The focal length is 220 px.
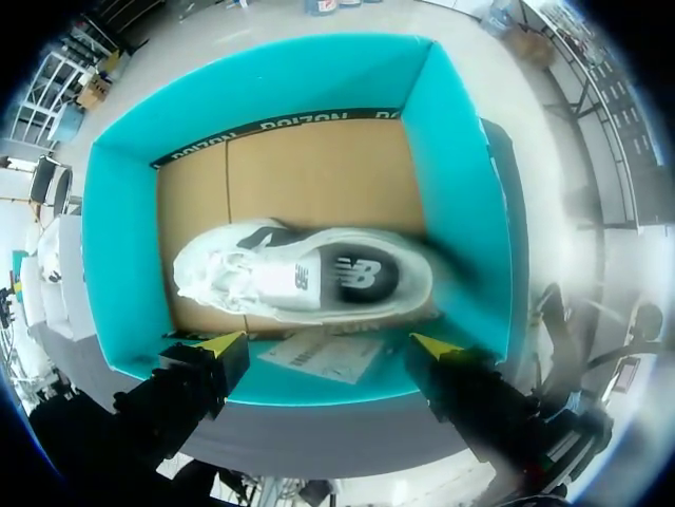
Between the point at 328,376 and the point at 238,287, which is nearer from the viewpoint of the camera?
the point at 328,376

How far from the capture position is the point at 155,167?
262 millimetres

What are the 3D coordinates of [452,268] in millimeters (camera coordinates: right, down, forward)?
(129, 15, 209)

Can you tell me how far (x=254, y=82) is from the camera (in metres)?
0.164

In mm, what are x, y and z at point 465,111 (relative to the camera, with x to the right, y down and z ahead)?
(107, -114, 125)

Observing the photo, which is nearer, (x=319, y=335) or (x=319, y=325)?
(x=319, y=335)

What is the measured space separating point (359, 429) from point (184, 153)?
0.526 meters

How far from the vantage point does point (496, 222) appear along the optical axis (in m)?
0.130

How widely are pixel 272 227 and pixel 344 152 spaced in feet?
0.439

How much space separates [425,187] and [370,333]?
0.184 m

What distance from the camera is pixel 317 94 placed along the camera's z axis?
0.204 metres

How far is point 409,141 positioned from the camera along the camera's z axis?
0.258m

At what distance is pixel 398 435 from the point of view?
0.285 m

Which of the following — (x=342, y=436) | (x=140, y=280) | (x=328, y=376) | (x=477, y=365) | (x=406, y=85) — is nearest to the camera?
(x=477, y=365)

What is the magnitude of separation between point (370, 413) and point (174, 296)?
1.172 ft

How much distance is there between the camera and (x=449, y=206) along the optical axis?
19.7 centimetres

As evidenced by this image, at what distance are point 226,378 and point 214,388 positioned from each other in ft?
0.037

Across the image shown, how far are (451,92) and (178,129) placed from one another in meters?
0.305

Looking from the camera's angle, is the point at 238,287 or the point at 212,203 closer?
the point at 238,287

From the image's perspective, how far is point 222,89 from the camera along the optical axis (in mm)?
159

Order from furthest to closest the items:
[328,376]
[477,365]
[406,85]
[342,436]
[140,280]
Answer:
[342,436]
[140,280]
[406,85]
[328,376]
[477,365]

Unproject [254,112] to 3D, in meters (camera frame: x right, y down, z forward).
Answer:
(-0.092, -0.172, 0.218)

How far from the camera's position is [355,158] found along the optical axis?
0.267 metres
